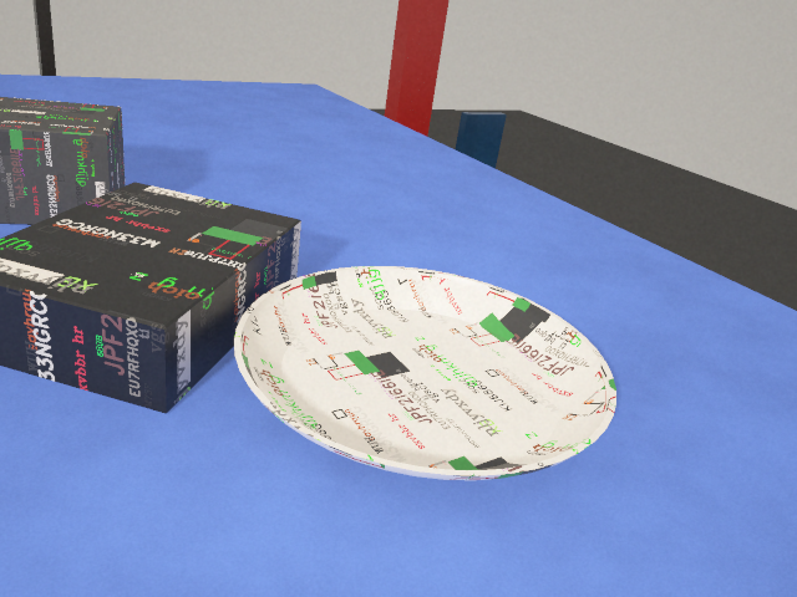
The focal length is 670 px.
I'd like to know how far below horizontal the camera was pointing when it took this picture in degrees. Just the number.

27

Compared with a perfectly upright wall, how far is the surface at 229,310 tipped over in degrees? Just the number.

0

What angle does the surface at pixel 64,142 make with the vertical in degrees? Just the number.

0

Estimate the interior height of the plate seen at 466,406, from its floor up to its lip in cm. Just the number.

1.5

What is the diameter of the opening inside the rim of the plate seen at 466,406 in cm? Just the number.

14.9

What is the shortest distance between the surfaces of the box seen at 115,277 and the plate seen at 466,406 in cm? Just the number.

0.4

